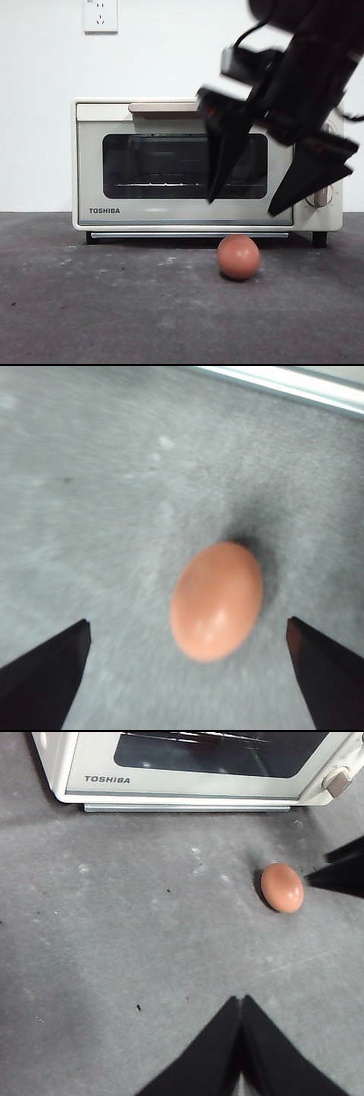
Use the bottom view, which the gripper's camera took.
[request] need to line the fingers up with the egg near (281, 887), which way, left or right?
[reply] Confirmed: right.
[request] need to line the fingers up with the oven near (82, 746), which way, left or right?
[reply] Confirmed: left.
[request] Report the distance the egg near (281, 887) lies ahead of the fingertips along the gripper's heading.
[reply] 0.33 m from the fingertips.
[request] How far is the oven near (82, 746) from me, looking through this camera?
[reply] 0.32 m from the camera.
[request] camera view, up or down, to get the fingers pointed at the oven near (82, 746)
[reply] Up.
